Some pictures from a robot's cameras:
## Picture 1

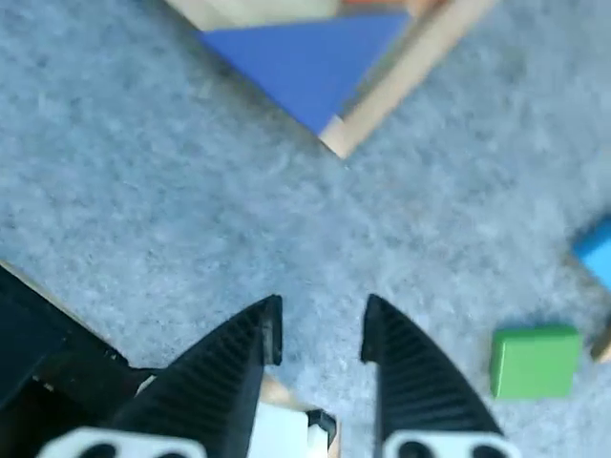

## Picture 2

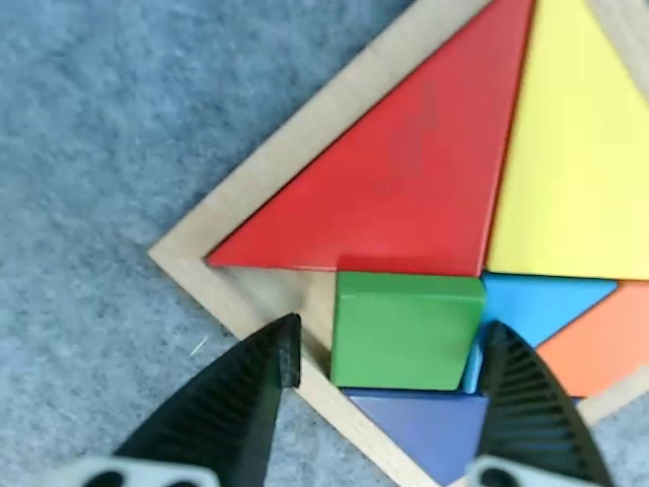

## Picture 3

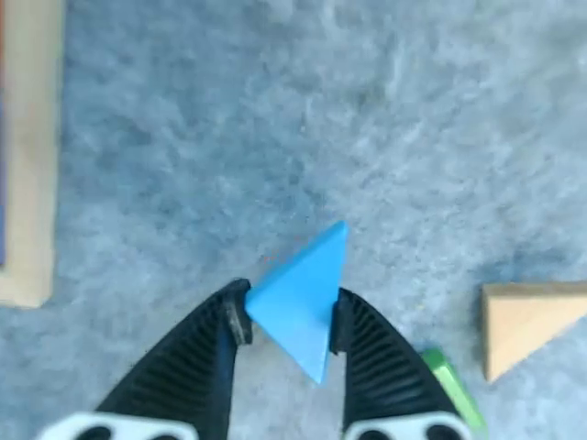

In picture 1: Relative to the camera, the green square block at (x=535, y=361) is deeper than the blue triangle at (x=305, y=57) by 0.054 m.
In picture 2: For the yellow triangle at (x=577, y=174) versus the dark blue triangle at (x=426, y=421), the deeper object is the dark blue triangle.
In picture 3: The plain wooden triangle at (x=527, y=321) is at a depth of 0.125 m.
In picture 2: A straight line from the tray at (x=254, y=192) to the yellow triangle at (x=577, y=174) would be 0.073 m long.
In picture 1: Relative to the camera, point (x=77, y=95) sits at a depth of 0.154 m.
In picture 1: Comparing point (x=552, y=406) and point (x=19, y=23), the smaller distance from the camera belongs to point (x=19, y=23).
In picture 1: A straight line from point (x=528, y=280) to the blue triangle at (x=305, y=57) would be 0.128 m long.
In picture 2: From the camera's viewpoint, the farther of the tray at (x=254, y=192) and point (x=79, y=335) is point (x=79, y=335).
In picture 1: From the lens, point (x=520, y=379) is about 0.194 m away.
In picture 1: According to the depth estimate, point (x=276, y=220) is 0.174 m from the camera.
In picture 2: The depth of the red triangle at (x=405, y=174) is 0.103 m.
